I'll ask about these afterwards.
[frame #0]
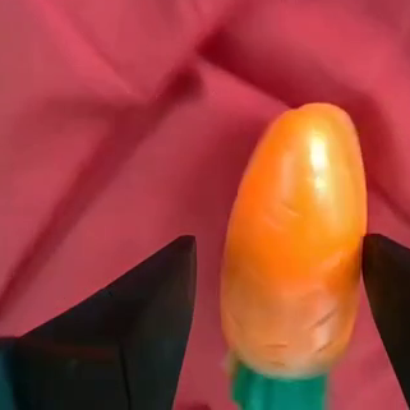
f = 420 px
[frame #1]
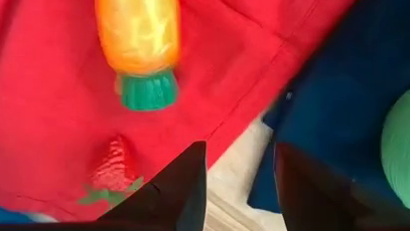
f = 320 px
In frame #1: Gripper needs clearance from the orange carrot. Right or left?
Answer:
right
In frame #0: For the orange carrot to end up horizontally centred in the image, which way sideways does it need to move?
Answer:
left
